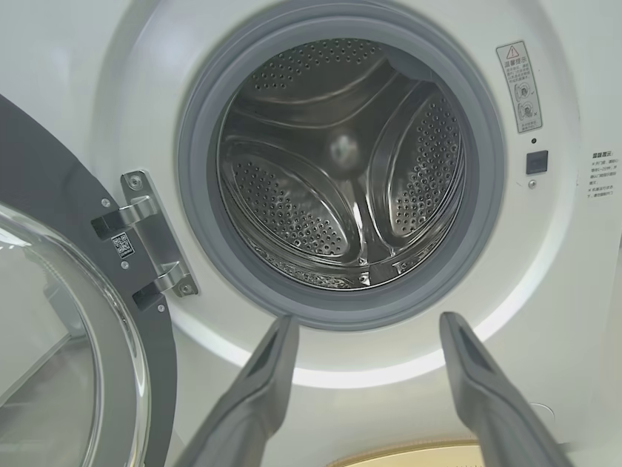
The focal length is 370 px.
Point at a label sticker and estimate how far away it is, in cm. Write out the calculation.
Position in the image: (512, 53)
Edge pixels: (510, 44), (533, 129)
Span in the image = √((533 − 510)² + (129 − 44)²) = 88 px
True span ≈ 8.2 cm
Distance = focal length × true span ÷ span in the image = 370 × 8.2 ÷ 88 = 34.5 cm
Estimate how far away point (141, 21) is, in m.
0.28
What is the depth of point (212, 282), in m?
0.43
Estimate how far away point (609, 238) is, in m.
0.40
